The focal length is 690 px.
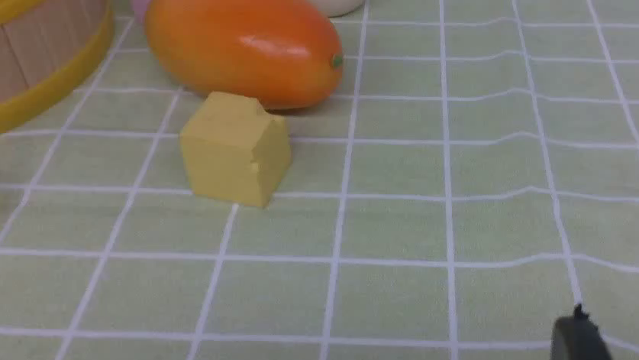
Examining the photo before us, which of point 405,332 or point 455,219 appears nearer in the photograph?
point 405,332

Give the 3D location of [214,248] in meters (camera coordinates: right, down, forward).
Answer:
(-0.044, 0.029, 0.297)

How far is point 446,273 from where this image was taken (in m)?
0.275

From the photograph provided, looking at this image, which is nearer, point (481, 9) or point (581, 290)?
point (581, 290)

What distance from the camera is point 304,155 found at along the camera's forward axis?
1.109 ft

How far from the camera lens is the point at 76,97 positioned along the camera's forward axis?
1.270ft

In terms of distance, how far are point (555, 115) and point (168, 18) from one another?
20.0cm

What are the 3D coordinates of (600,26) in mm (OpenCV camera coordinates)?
(166, -91, 402)

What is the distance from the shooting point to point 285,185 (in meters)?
0.323

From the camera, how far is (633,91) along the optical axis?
0.353 meters

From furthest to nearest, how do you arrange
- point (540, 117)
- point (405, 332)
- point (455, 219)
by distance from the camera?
point (540, 117)
point (455, 219)
point (405, 332)

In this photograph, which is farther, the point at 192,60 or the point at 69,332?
the point at 192,60

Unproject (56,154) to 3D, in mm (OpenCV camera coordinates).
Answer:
(-127, -12, 352)

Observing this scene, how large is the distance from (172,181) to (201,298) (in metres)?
0.073

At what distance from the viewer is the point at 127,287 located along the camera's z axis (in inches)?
11.21

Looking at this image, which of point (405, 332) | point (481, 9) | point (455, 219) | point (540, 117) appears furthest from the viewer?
point (481, 9)

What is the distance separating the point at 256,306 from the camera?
0.893 feet

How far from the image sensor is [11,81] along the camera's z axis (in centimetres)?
35.9

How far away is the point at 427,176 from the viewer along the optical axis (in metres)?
0.319

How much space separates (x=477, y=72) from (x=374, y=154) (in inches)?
3.46

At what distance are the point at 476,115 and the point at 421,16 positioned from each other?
10.5 centimetres

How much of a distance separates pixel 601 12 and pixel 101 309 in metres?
0.328

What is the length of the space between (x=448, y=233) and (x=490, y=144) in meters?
0.064
